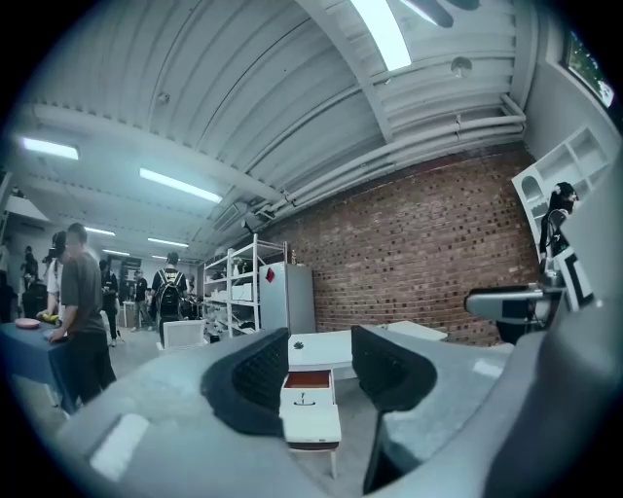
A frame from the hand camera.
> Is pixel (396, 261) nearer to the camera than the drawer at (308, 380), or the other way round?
The drawer at (308, 380) is the nearer one.
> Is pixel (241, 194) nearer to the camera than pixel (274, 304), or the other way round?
Pixel (274, 304) is the nearer one.
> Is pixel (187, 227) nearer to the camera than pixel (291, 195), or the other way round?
Pixel (291, 195) is the nearer one.
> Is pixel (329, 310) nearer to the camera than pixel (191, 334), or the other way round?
Pixel (191, 334) is the nearer one.
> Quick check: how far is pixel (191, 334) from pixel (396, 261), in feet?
Approximately 7.3 feet.
